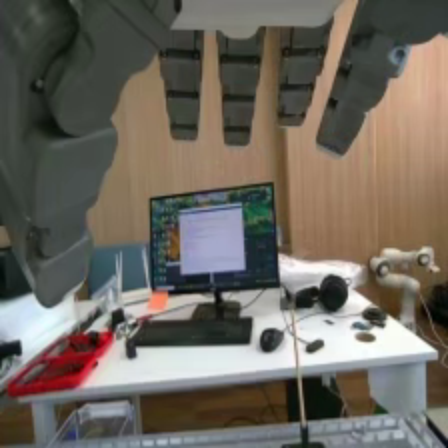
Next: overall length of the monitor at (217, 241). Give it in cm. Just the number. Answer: 50.9
